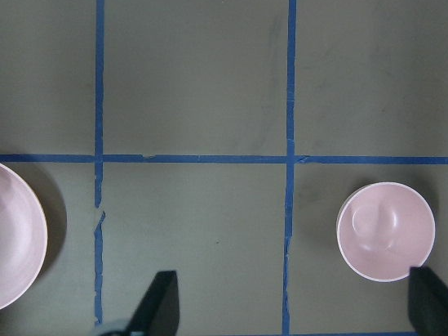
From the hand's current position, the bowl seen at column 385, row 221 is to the right.
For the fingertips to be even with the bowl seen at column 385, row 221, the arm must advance 0.333 m.
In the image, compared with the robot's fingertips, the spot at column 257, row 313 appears lower.
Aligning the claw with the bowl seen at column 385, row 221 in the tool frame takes 0.147 m to the right and 0.082 m down.
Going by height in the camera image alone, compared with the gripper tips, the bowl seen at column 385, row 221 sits higher.
